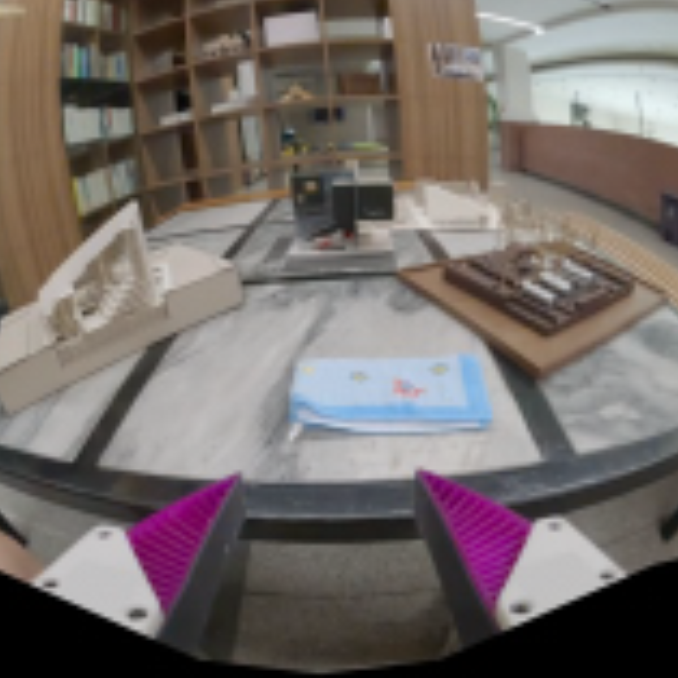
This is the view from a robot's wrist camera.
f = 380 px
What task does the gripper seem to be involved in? It seems to be about to handle or fold a cloth lying on the table.
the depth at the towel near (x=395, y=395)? 0.473 m.
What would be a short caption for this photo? Gripper facing a tabletop among models
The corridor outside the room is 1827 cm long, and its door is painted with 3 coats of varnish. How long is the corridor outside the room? 1827 cm
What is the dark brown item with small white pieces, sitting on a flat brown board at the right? An architectural model
